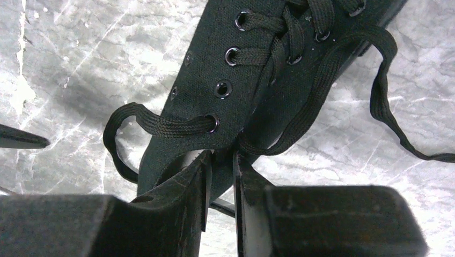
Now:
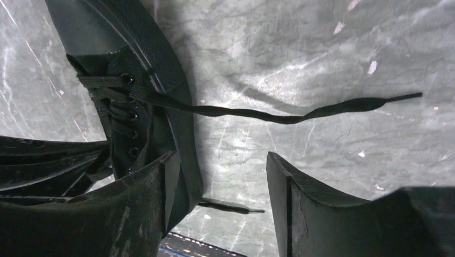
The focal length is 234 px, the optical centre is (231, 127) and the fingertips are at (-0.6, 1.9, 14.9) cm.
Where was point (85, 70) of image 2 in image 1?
out of view
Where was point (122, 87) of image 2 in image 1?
[346, 8]
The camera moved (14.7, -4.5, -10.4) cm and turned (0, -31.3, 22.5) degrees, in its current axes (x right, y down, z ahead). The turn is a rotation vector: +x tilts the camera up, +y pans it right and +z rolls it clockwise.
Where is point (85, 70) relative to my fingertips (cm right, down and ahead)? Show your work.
Same point in image 1: out of view, so can't triangulate
Depth ≈ 17.3 cm
Right of the camera ≈ -11.0 cm
Down from the camera ≈ -4.3 cm
Offset = (right, down, depth) − fingertips = (-11.0, -4.3, 17.3) − (-0.6, 1.9, 14.9) = (-10.4, -6.2, 2.4) cm
Between the fingers? no
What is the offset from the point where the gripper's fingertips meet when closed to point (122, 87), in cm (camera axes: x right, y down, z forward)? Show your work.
Same point in image 1: (346, 8)
Lens distortion: small
With the camera's turn undone = (346, 8) rotated by (0, 31.3, -22.5) degrees = (481, -140)
Disparity in x = 481 − 122 = 359 px
Pixels from centre = 481 − 231 = 250 px
Depth = (focal length × move right − pixels from centre × move ahead) ÷ disparity = (234 × 14.7 − 250 × (-10.4)) ÷ 359 = (3439.8 − (-2600)) ÷ 359 = 6039.8 ÷ 359 = 16.8 cm
Right of the camera ≈ -8.0 cm
Down from the camera ≈ -2.9 cm
Offset = (right, down, depth) − fingertips = (-8.0, -2.9, 16.8) − (-0.6, 1.9, 14.9) = (-7.4, -4.8, 1.9) cm
Between the fingers? no
